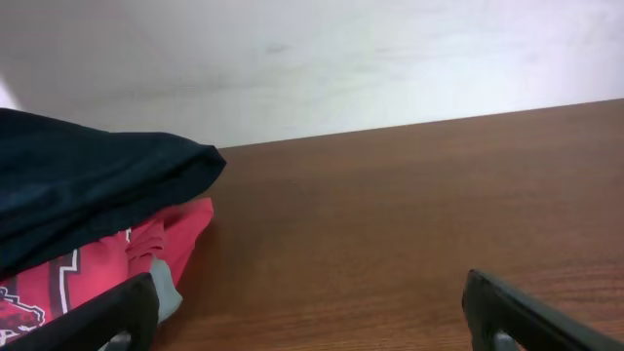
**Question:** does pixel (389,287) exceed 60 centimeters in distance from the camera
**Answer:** no

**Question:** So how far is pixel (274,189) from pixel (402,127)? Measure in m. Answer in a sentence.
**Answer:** The actual distance between pixel (274,189) and pixel (402,127) is close to 0.29 meters.

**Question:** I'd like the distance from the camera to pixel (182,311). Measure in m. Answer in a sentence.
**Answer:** Pixel (182,311) is at a depth of 0.30 meters.

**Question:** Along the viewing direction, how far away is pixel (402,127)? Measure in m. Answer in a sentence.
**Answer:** The camera is separated from pixel (402,127) by 0.61 meters.

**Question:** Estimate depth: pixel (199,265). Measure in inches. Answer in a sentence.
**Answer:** From where the picture was taken, pixel (199,265) is about 14 inches away.

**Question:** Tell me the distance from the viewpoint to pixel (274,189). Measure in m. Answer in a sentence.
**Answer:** In camera coordinates, pixel (274,189) has a depth of 0.47 meters.

